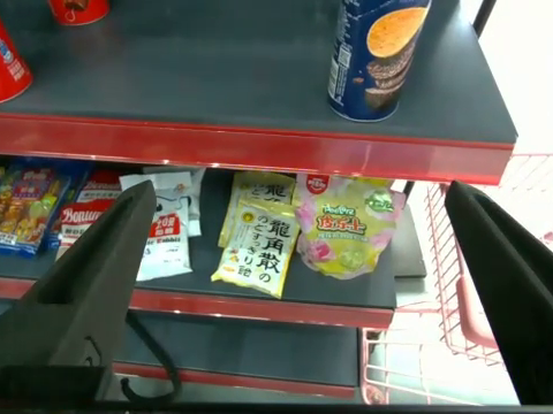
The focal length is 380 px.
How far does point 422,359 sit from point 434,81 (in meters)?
0.957

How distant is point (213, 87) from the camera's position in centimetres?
36.7

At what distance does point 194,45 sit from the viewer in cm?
42.0

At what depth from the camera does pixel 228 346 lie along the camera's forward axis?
101.9 centimetres

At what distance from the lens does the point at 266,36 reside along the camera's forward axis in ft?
1.422

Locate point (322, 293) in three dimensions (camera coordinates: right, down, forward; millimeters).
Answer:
(82, 159, 690)

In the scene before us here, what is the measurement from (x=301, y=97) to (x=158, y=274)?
1.562 feet

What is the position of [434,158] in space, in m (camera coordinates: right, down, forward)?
(0.143, -0.044, 0.343)

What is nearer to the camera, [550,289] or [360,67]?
[550,289]

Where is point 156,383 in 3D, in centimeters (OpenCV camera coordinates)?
(-33.8, 49.5, 104.2)

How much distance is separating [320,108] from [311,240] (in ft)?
1.139

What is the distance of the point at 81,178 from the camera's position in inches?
32.37

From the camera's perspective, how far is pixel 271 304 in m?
0.683

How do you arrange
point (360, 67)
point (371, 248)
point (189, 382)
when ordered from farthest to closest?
point (189, 382), point (371, 248), point (360, 67)

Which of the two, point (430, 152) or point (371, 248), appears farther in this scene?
point (371, 248)

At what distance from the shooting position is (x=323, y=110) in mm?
345

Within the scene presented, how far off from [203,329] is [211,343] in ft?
0.145

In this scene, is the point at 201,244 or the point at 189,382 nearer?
the point at 201,244

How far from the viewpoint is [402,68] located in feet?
0.977

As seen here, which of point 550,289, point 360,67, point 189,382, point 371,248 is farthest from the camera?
point 189,382

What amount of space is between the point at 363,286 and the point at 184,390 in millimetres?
644

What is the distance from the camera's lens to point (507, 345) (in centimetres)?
9.2

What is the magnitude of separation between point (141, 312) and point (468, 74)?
3.244ft
